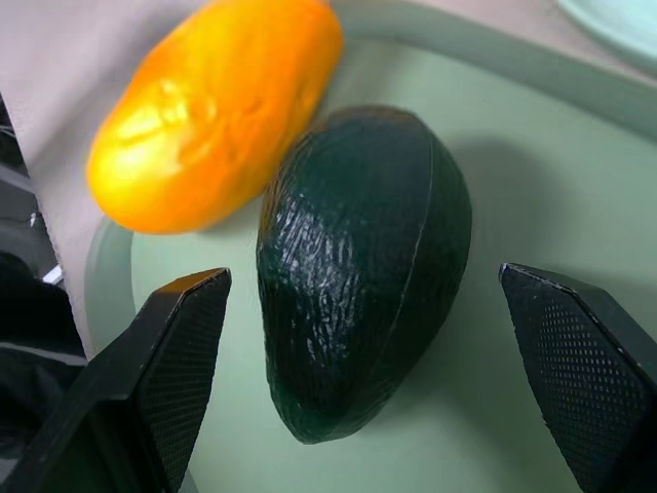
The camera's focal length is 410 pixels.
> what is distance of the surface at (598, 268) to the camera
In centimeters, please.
10.5 cm.
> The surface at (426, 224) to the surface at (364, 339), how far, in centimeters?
2.7 cm.
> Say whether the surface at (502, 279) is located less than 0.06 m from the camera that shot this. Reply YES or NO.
NO.
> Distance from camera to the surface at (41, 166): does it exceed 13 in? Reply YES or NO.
NO.
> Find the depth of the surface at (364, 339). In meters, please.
0.083 m.
